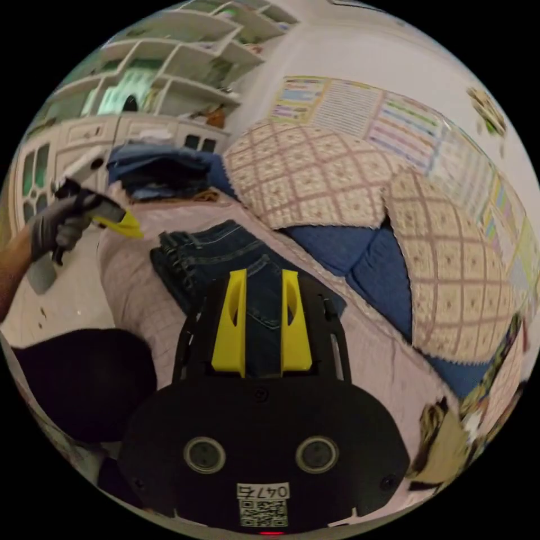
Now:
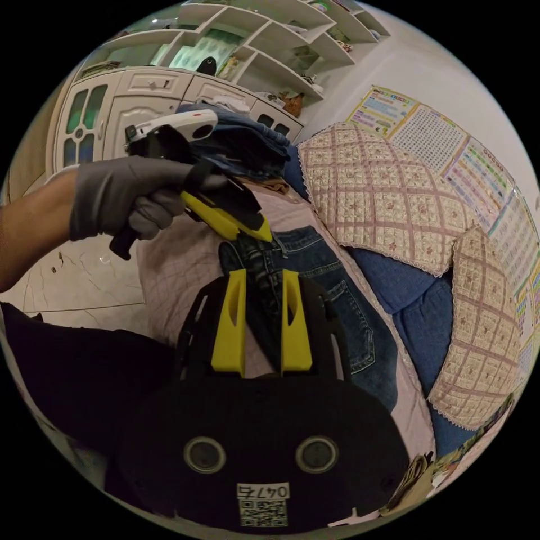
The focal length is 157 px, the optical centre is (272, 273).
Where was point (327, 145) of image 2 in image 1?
[246, 146]
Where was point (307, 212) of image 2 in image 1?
[235, 211]
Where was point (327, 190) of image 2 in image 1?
[252, 186]
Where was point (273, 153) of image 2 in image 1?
[192, 169]
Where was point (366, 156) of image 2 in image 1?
[280, 145]
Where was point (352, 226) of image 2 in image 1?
[279, 210]
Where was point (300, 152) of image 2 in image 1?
[224, 161]
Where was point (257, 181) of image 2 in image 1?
[188, 197]
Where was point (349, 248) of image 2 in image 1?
[283, 229]
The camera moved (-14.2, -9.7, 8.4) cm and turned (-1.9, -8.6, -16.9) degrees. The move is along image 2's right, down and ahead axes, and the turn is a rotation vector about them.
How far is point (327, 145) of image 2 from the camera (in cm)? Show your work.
In image 1: (246, 146)
Lens distortion: too large to triangulate
Depth ≈ 85.3 cm
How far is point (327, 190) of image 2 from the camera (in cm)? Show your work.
In image 1: (252, 186)
Lens distortion: too large to triangulate
Depth ≈ 80.1 cm
